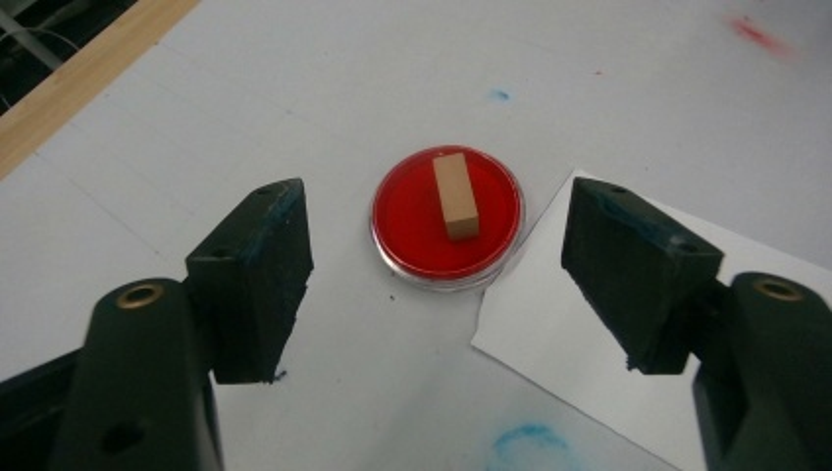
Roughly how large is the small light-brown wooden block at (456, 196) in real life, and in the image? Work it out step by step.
Physical size ≈ 4.0 cm
Edge pixels: (448, 155), (465, 237)
Apparent size = √((465 − 448)² + (237 − 155)²) = 84 px
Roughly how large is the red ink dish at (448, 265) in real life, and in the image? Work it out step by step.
Physical size ≈ 7.6 cm
Edge pixels: (371, 217), (522, 217)
Apparent size = 522 − 371 = 151 px
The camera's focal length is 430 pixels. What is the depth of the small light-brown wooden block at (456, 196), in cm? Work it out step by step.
Distance from the camera = focal length × physical size / apparent size = 430 × 4.0 / 84 = 20.5 cm
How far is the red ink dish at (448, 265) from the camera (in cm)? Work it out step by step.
Distance from the camera = focal length × physical size / apparent size = 430 × 7.6 / 151 = 21.6 cm
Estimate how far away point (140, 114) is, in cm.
30.3
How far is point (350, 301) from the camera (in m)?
0.22
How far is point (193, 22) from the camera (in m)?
0.34
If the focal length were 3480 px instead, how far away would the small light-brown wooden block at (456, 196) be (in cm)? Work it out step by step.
Distance from the camera = focal length × physical size / apparent size = 3480 × 4.0 / 84 = 165.7 cm
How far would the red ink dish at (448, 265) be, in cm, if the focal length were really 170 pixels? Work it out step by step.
Distance from the camera = focal length × physical size / apparent size = 170 × 7.6 / 151 = 8.6 cm
